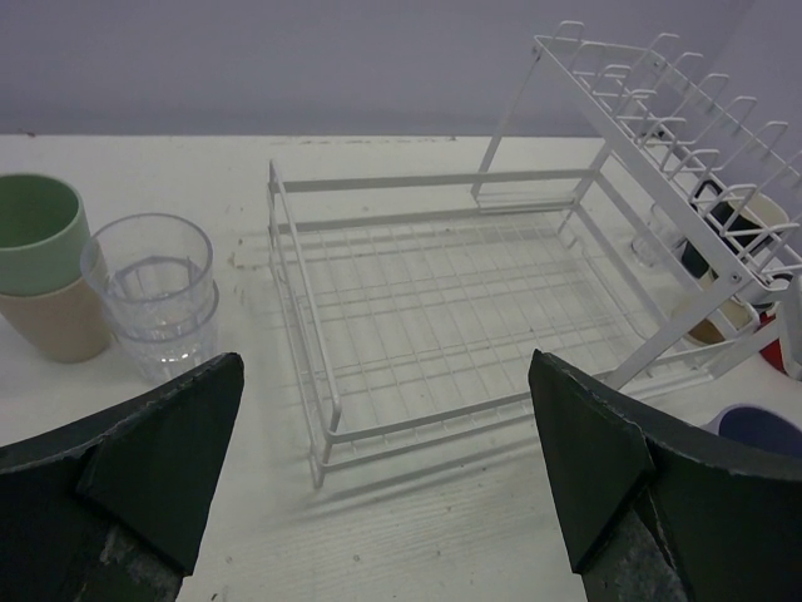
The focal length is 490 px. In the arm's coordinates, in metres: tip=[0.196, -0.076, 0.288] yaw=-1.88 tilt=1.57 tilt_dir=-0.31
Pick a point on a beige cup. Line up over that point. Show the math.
Beige cup: pixel (63, 322)
Spot straight below the gripper: (319, 591)
Error right in the image ~ -0.214 m
Error up in the image ~ 0.153 m
Image right, in the arm's axes = (cos(yaw), sin(yaw)) = (cos(-1.88), sin(-1.88)) = (-0.304, -0.953)
Image up, in the arm's axes = (-sin(yaw), cos(yaw)) = (0.953, -0.304)
Move = error right * image right + error up * image up = -0.214 * (-0.304, -0.953) + 0.153 * (0.953, -0.304) = (0.211, 0.157) m
Target = tip + move = (0.196, -0.076) + (0.211, 0.157) = (0.407, 0.081) m
Length of the move = sqrt(0.211**2 + 0.157**2) = 0.263 m
Lined up before moving (within 0.02 m)? 0.263 >= 0.02, so no
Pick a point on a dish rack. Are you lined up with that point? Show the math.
Dish rack: pixel (419, 314)
Spot straight below the gripper: (319, 591)
Error right in the image ~ 0.076 m
Error up in the image ~ 0.268 m
Image right, in the arm's axes = (cos(yaw), sin(yaw)) = (cos(-1.88), sin(-1.88)) = (-0.304, -0.953)
Image up, in the arm's axes = (-sin(yaw), cos(yaw)) = (0.953, -0.304)
Move = error right * image right + error up * image up = 0.076 * (-0.304, -0.953) + 0.268 * (0.953, -0.304) = (0.232, -0.154) m
Target = tip + move = (0.196, -0.076) + (0.232, -0.154) = (0.428, -0.230) m
Length of the move = sqrt(0.232**2 + (-0.154)**2) = 0.278 m
Lined up (within 0.02 m)? 0.278 >= 0.02, so no
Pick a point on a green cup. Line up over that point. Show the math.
Green cup: pixel (43, 218)
Spot straight below the gripper: (319, 591)
Error right in the image ~ -0.231 m
Error up in the image ~ 0.201 m
Image right, in the arm's axes = (cos(yaw), sin(yaw)) = (cos(-1.88), sin(-1.88)) = (-0.304, -0.953)
Image up, in the arm's axes = (-sin(yaw), cos(yaw)) = (0.953, -0.304)
Move = error right * image right + error up * image up = -0.231 * (-0.304, -0.953) + 0.201 * (0.953, -0.304) = (0.262, 0.159) m
Target = tip + move = (0.196, -0.076) + (0.262, 0.159) = (0.458, 0.083) m
Length of the move = sqrt(0.262**2 + 0.159**2) = 0.306 m
Lined up before moving (within 0.02 m)? 0.306 >= 0.02, so no
